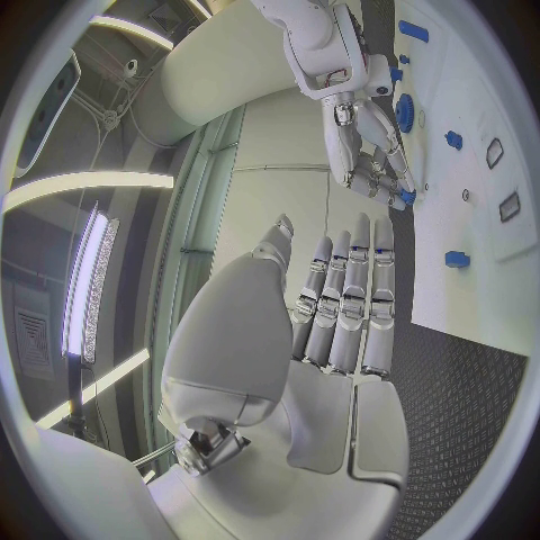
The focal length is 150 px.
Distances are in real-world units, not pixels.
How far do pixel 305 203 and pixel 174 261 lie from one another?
170.1cm

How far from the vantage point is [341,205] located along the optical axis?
1.005 meters

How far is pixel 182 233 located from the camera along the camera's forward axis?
178.7 centimetres

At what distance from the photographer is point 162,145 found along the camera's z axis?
1.510m

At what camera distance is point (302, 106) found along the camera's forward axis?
3.703ft

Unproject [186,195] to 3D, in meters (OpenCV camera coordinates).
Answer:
(-1.113, -0.808, 1.686)

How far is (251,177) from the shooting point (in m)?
1.236

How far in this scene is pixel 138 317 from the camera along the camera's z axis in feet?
5.150

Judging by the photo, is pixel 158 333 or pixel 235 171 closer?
pixel 235 171

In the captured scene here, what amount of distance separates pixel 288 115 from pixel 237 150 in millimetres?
571

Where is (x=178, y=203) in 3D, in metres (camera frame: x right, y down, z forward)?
(-1.192, -0.713, 1.639)

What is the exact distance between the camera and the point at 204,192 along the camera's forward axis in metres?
1.776

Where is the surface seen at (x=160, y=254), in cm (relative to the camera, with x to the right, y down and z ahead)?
(-138.4, -18.2, 157.9)

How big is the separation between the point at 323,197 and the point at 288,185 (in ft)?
0.943

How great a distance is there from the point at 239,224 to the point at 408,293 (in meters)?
1.198

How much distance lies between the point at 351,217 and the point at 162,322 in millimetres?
2316

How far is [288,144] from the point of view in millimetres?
1149

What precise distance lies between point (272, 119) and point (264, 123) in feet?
0.273

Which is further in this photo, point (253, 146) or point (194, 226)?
point (194, 226)

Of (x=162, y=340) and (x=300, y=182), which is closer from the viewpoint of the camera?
(x=300, y=182)

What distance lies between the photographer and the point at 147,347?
1517 mm
